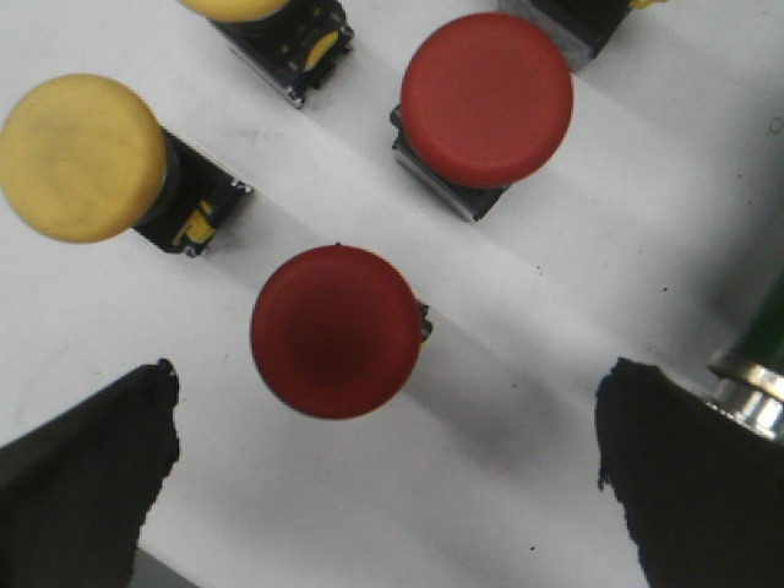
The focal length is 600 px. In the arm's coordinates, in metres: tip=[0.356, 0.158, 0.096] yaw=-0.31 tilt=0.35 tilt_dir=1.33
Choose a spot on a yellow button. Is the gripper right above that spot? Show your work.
Yellow button: at (82, 143)
Spot straight below the gripper: (390, 417)
Gap right in the picture: about -0.070 m
Gap up in the picture: about 0.058 m
Picture right, in the arm's axes = (cos(yaw), sin(yaw)) = (cos(-0.31), sin(-0.31)) = (0.952, -0.305)
Picture up, in the arm's axes = (-sin(yaw), cos(yaw)) = (0.305, 0.952)
Move = gap right * picture right + gap up * picture up = -0.070 * (0.952, -0.305) + 0.058 * (0.305, 0.952) = (-0.049, 0.077) m
Target = tip + move = (0.356, 0.158) + (-0.049, 0.077) = (0.307, 0.235) m
Length of the move = sqrt((-0.049)^2 + 0.077^2) = 0.091 m
Lined up (within 0.02 m)? 0.091 >= 0.02, so no
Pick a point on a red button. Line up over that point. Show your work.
Red button: at (485, 98)
Spot straight below the gripper: (390, 417)
Gap right in the picture: about 0.019 m
Gap up in the picture: about 0.071 m
Picture right, in the arm's axes = (cos(yaw), sin(yaw)) = (cos(-0.31), sin(-0.31)) = (0.952, -0.305)
Picture up, in the arm's axes = (-sin(yaw), cos(yaw)) = (0.305, 0.952)
Move = gap right * picture right + gap up * picture up = 0.019 * (0.952, -0.305) + 0.071 * (0.305, 0.952) = (0.040, 0.062) m
Target = tip + move = (0.356, 0.158) + (0.040, 0.062) = (0.396, 0.220) m
Length of the move = sqrt(0.040^2 + 0.062^2) = 0.074 m
Already lined up (within 0.02 m)? 0.074 >= 0.02, so no
